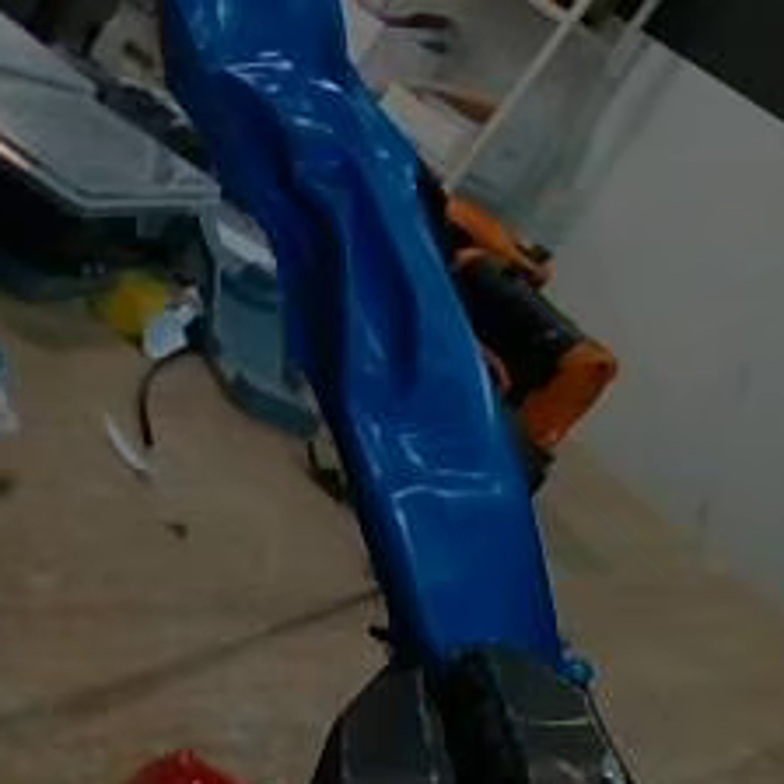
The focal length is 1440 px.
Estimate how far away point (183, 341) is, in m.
0.568
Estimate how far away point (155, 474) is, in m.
0.459
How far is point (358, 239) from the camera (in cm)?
12.9
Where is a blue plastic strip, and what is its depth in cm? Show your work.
Pixel: (313, 159)
Endpoints: (236, 200), (398, 133)
Apparent size = sqrt((398 - 236)^2 + (200 - 133)^2) = 175 px
Physical size: about 1.6 cm
Depth = focal length * physical size / apparent size = 1440 * 1.6 / 175 = 13.2 cm
